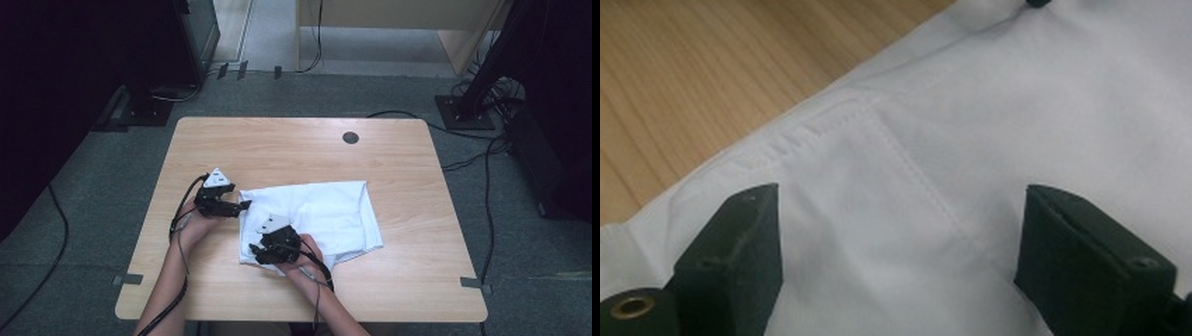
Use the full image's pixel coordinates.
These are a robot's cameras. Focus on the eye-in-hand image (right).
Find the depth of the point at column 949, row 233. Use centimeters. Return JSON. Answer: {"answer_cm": 11.0}
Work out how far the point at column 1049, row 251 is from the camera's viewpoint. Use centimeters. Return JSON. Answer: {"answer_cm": 8.2}
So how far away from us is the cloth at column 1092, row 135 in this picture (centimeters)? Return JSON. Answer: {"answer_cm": 12.9}
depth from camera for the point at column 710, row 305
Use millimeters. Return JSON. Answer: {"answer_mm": 63}
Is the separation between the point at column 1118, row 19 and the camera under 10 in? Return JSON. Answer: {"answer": true}
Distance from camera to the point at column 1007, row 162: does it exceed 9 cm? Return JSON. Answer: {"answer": true}
